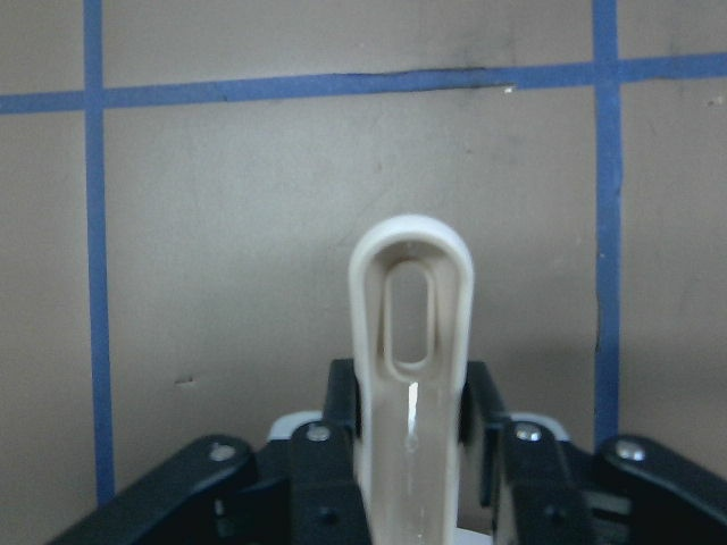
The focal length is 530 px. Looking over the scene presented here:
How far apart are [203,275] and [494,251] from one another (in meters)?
0.140

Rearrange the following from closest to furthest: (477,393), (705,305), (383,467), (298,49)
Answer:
1. (477,393)
2. (383,467)
3. (705,305)
4. (298,49)

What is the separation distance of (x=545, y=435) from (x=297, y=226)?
0.170m

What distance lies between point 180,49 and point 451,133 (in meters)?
0.142

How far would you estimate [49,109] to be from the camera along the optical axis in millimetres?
271

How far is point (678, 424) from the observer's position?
0.224 metres

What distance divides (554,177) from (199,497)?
0.636 ft

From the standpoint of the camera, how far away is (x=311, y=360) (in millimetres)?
250

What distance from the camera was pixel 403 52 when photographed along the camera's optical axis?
0.243 meters

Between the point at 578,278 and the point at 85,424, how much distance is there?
0.828ft

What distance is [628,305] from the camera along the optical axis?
0.227 metres

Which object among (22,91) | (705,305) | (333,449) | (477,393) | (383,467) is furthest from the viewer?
(22,91)

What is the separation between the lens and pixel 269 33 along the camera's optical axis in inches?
10.02

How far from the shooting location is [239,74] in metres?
0.257

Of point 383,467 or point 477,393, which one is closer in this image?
point 477,393

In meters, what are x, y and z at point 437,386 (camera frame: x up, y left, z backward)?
(-0.034, -0.020, -0.152)

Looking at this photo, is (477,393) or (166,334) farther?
(166,334)

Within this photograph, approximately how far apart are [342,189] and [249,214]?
0.155 ft

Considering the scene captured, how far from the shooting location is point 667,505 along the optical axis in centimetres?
9.6

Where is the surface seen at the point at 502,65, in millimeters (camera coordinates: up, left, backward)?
(92, -60, -235)

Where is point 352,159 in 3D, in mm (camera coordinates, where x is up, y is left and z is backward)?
(52, 7, -247)

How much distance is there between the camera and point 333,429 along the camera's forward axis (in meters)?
0.111

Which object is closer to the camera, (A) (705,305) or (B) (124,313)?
(A) (705,305)
